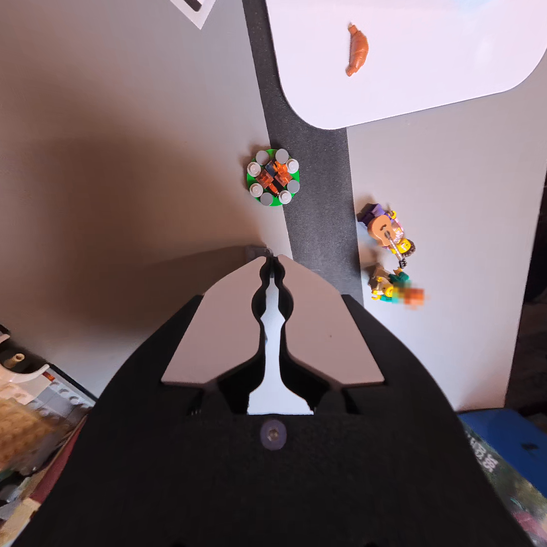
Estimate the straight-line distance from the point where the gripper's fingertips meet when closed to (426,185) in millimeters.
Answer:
119

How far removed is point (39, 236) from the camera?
0.434 ft

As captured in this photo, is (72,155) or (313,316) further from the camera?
(72,155)

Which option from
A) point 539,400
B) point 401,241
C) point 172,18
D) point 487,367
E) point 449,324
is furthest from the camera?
point 539,400

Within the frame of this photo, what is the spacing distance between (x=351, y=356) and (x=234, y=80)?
0.148 metres

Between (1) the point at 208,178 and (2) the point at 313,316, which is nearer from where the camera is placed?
(2) the point at 313,316

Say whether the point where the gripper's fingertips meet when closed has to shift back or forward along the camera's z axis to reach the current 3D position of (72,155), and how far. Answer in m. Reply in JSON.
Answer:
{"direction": "back", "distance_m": 0.021}

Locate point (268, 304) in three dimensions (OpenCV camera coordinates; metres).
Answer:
(-0.004, 0.022, 0.168)

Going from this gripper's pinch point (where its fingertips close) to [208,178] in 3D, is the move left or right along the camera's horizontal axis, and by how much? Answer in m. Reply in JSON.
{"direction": "left", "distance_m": 0.039}

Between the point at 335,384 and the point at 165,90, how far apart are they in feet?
0.519

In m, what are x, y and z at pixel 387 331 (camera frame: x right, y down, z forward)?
(0.040, 0.020, 0.079)

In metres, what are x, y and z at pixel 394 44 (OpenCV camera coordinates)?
(0.067, -0.126, 0.126)

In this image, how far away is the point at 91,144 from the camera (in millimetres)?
123

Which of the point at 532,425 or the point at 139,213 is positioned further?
the point at 532,425

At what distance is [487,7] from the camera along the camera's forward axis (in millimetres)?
127

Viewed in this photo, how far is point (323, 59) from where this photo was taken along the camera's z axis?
0.124 metres

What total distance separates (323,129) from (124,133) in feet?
0.363

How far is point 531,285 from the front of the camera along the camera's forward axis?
1.007m

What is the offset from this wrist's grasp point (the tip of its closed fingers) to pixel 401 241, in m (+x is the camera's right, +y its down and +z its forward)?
(0.087, -0.013, 0.012)

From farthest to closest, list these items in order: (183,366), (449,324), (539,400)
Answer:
(539,400)
(449,324)
(183,366)

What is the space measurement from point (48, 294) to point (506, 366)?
38.8 centimetres

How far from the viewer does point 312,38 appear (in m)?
0.120

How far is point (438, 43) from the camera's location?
12.9cm

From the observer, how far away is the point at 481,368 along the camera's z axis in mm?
222

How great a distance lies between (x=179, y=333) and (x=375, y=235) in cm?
12.3

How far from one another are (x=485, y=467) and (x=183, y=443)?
29.1 centimetres

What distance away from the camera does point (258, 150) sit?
5.37 inches
